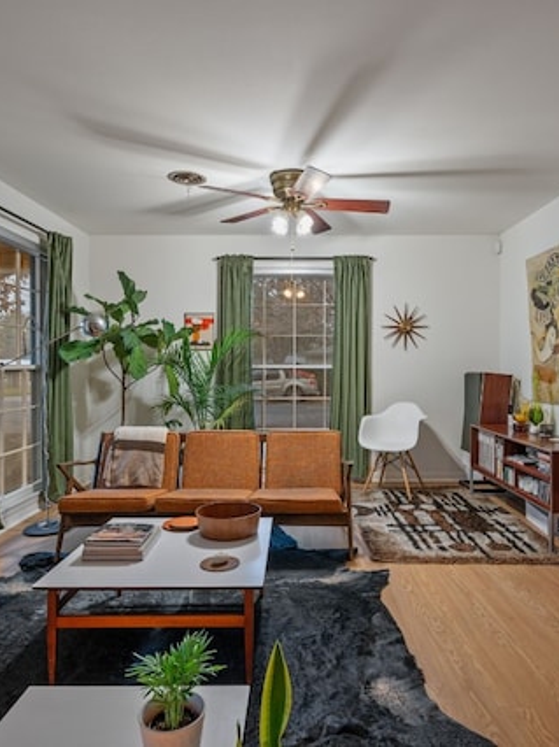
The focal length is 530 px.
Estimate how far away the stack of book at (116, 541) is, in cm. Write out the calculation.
Opposite edges: (84, 541), (153, 541)
Actual size ≈ 30.9 cm
Size in pixels = 153 − 84 = 69 px
Distance = focal length × actual size ÷ size in pixels = 530 × 30.9 ÷ 69 = 237.3 cm
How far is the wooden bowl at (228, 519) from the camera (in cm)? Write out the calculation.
Opposite edges: (196, 516), (261, 516)
Actual size ≈ 32.1 cm
Size in pixels = 261 − 196 = 65 px
Distance = focal length × actual size ÷ size in pixels = 530 × 32.1 ÷ 65 = 261.7 cm
